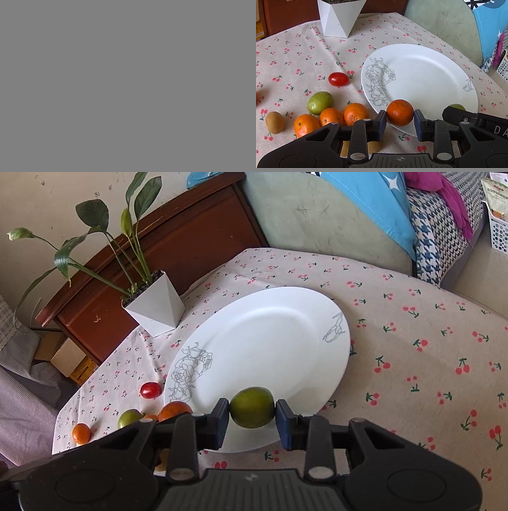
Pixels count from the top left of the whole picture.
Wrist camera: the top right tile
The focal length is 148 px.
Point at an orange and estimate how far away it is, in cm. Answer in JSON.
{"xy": [400, 112], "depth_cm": 14.5}
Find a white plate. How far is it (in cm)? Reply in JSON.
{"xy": [421, 76], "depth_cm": 26.0}
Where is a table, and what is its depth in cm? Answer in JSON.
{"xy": [302, 52], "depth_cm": 23.0}
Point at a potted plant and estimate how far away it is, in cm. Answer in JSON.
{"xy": [341, 17], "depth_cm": 25.3}
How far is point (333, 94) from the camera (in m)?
0.19
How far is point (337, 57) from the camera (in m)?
0.24
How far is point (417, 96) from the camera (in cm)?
22.4
